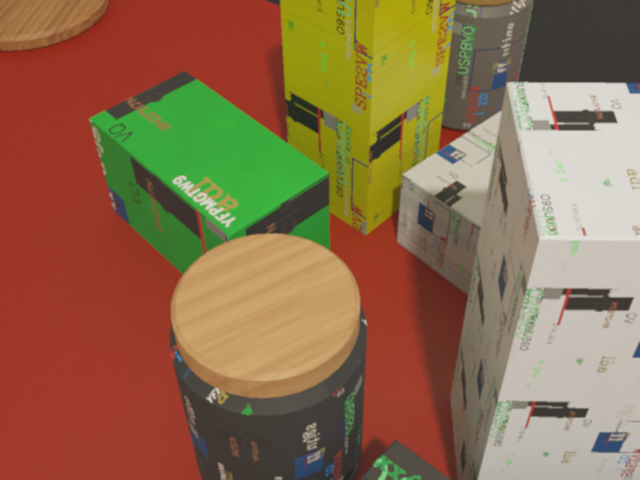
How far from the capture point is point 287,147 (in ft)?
1.49

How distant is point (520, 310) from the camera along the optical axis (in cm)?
26.2

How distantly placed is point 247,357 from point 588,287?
123 millimetres

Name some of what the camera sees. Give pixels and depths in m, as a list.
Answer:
- jar (271, 360): 0.304 m

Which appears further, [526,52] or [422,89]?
[526,52]

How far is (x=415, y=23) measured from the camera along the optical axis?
432 mm

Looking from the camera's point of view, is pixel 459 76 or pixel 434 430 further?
pixel 459 76

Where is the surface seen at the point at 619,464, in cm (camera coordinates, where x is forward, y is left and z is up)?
(32.8, -11.8, -8.8)

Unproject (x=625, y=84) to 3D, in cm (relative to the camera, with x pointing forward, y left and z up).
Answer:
(28.6, -10.5, 5.3)

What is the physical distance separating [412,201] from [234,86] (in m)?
0.21

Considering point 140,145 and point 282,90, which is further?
point 282,90

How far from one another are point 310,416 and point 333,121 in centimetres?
20.3

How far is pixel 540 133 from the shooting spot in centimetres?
26.9

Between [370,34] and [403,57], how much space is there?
3.6cm

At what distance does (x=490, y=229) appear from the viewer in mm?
318

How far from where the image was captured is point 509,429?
31.2cm

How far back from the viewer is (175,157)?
0.45 meters

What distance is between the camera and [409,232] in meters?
0.49
